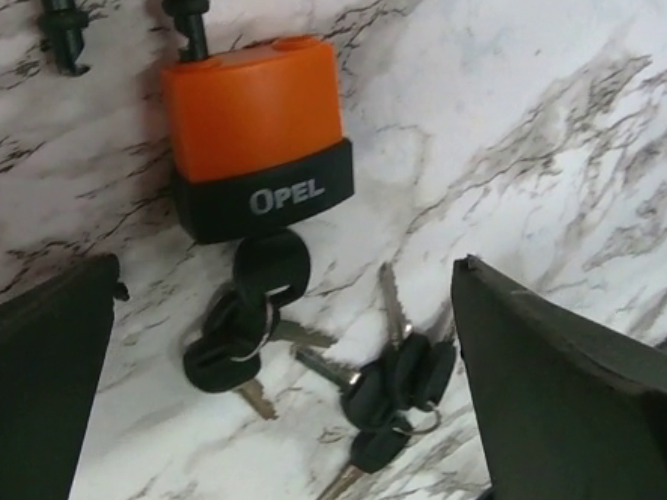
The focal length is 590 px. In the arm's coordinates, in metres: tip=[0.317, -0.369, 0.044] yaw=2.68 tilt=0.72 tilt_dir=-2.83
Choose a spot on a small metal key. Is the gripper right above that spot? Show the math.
Small metal key: pixel (369, 407)
Where the gripper would land: (265, 254)
Error right in the picture ≈ 0.048 m
Error up in the picture ≈ -0.085 m
Picture right, in the arm's axes = (cos(yaw), sin(yaw)) = (cos(2.68), sin(2.68)) = (-0.895, 0.445)
Picture up, in the arm's axes = (-sin(yaw), cos(yaw)) = (-0.445, -0.895)
Move = error right · picture right + error up · picture up = 0.048 · (-0.895, 0.445) + (-0.085) · (-0.445, -0.895) = (-0.005, 0.097) m
New position = tip + move = (0.317, -0.369) + (-0.005, 0.097) = (0.312, -0.272) m
Length of the move = √((-0.005)² + 0.097²) = 0.097 m
Lined up (within 0.02 m)? 0.097 ≥ 0.02, so no
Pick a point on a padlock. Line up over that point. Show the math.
Padlock: pixel (262, 149)
Where the gripper would land: (265, 254)
Error right in the picture ≈ -0.004 m
Error up in the picture ≈ 0.032 m
Picture right, in the arm's axes = (cos(yaw), sin(yaw)) = (cos(2.68), sin(2.68)) = (-0.895, 0.445)
Picture up, in the arm's axes = (-sin(yaw), cos(yaw)) = (-0.445, -0.895)
Move = error right · picture right + error up · picture up = -0.004 · (-0.895, 0.445) + 0.032 · (-0.445, -0.895) = (-0.011, -0.030) m
New position = tip + move = (0.317, -0.369) + (-0.011, -0.030) = (0.306, -0.399) m
Length of the move = √((-0.011)² + (-0.030)²) = 0.032 m
Lined up before moving (within 0.02 m)? 0.032 ≥ 0.02, so no
